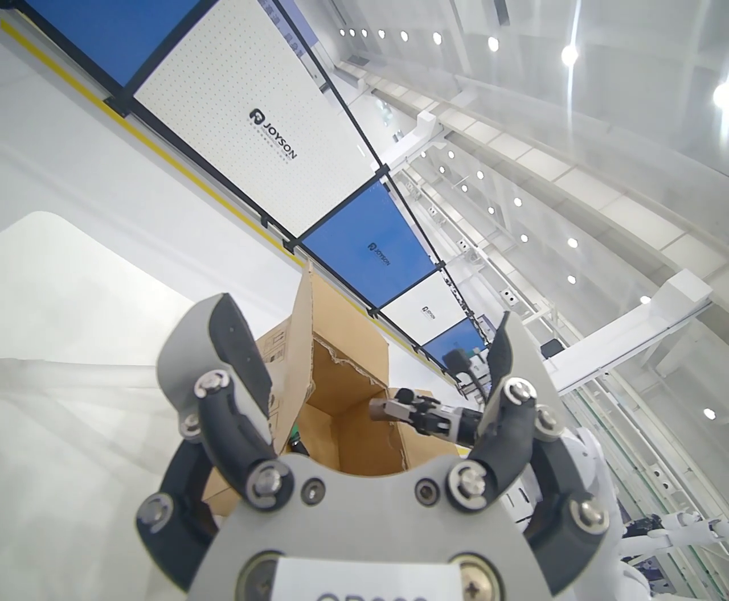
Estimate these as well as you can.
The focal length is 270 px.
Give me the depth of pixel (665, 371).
5.29 meters.
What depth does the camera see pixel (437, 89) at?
6.54 meters.
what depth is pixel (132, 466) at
0.29 meters.
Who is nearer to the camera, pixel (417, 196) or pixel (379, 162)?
Pixel (379, 162).
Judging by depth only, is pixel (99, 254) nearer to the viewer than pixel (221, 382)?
No.
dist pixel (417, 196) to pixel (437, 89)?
2.63 meters.
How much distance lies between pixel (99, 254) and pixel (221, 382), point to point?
0.50 meters.
